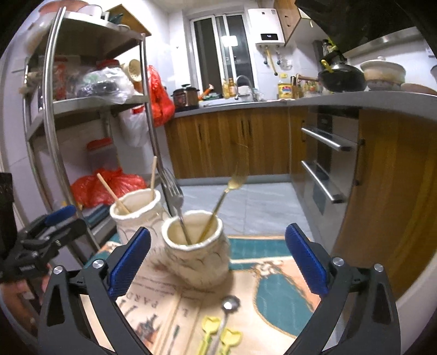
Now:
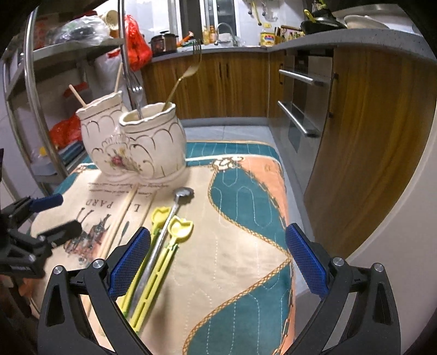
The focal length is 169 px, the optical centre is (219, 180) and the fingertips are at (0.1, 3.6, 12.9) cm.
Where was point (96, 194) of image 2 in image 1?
[136, 289]
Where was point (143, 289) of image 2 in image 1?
out of view
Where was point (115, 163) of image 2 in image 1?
[158, 268]
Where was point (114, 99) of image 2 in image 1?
[155, 208]
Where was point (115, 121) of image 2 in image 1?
[158, 232]
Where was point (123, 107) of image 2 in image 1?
[163, 213]
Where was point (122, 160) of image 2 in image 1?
[167, 269]
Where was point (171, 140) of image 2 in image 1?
[220, 259]
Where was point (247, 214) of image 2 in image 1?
[287, 321]
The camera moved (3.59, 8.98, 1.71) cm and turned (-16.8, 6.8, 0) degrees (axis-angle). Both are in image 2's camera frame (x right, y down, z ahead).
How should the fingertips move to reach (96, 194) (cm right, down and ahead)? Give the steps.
Match in image 1: (136, 289)
Lens distortion: too large to triangulate
Depth ≈ 21.8 cm
Right of the camera ≈ -19.7 cm
Down from the camera ≈ 2.3 cm
Offset = (right, down, depth) - fingertips = (-19.7, 2.3, 21.8) - (0.1, 3.6, 12.9) = (-19.8, -1.3, 8.9) cm
If I closed now, would that point be between the fingertips? no
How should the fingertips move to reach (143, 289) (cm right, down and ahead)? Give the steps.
Match in image 1: out of view, so can't triangulate
Depth ≈ 11.6 cm
Right of the camera ≈ -6.8 cm
Down from the camera ≈ 9.8 cm
Offset = (right, down, depth) - fingertips = (-6.8, 9.8, 11.6) - (0.1, 3.6, 12.9) = (-6.9, 6.2, -1.3) cm
If I closed now, would that point be between the fingertips? no
